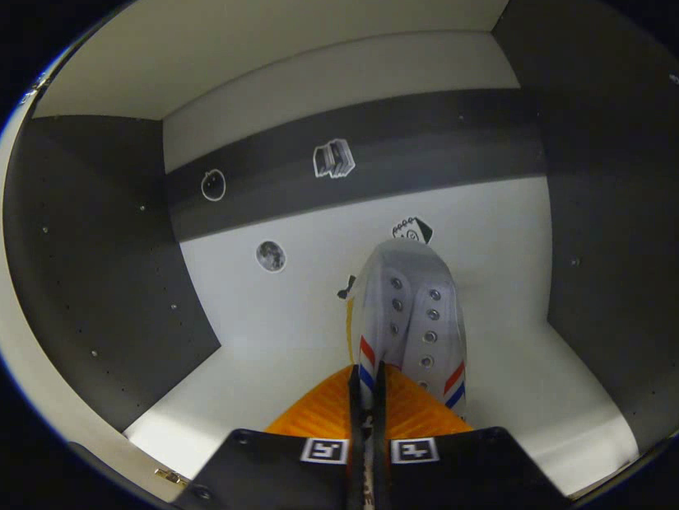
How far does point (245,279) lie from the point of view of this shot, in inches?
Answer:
12.3 in from the camera.
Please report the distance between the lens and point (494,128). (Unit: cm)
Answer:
Somewhere near 19.8 cm.
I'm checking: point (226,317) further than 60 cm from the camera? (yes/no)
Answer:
no
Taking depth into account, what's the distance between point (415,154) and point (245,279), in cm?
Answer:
approx 25.1 cm
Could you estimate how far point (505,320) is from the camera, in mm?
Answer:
Depth: 253 mm.
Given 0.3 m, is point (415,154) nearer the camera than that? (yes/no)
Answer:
yes
